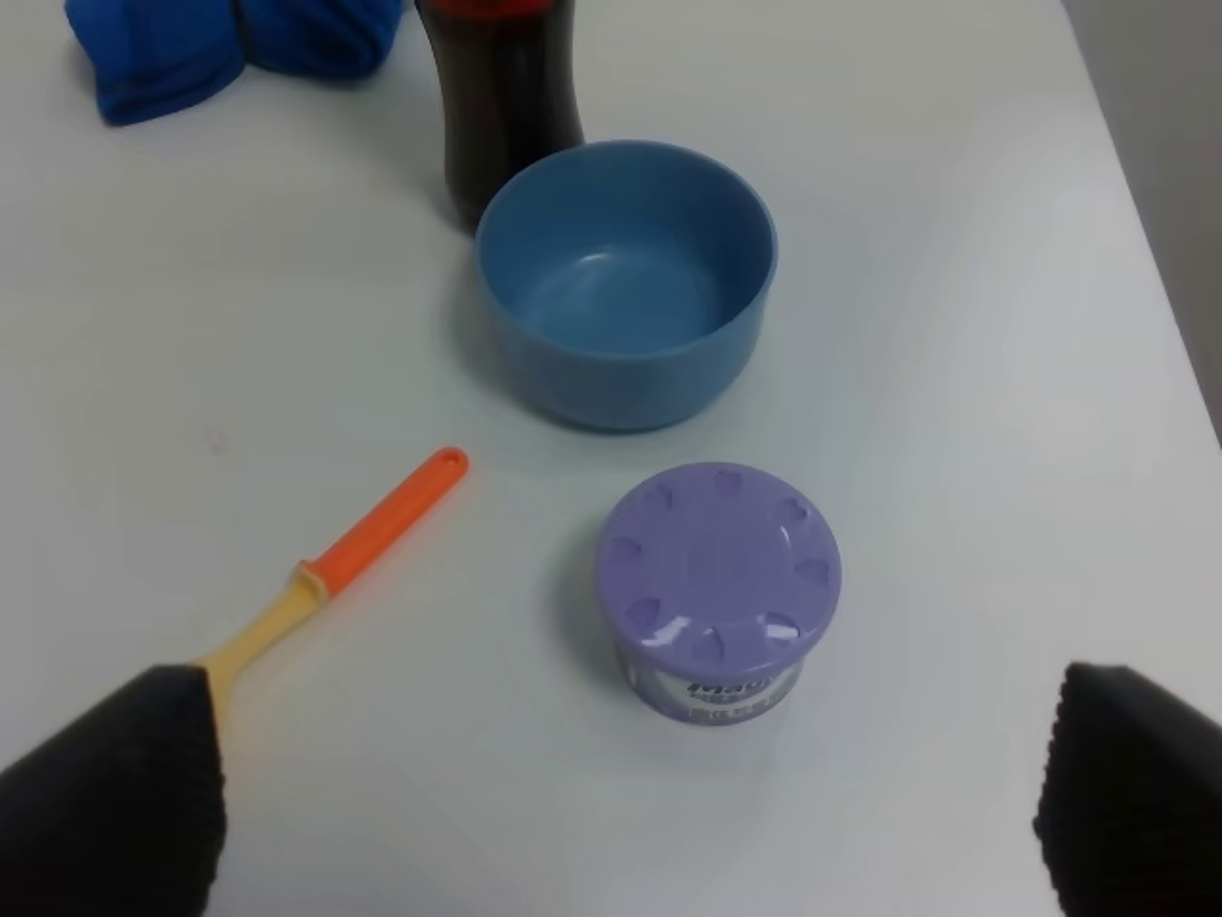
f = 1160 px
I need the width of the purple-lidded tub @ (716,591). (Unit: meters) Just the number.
0.075

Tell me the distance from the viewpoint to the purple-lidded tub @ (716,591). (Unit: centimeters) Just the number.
35.2

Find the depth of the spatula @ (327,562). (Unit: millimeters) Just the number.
410

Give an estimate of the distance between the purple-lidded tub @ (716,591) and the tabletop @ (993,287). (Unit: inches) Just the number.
9.1

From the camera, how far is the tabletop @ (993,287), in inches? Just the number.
19.9

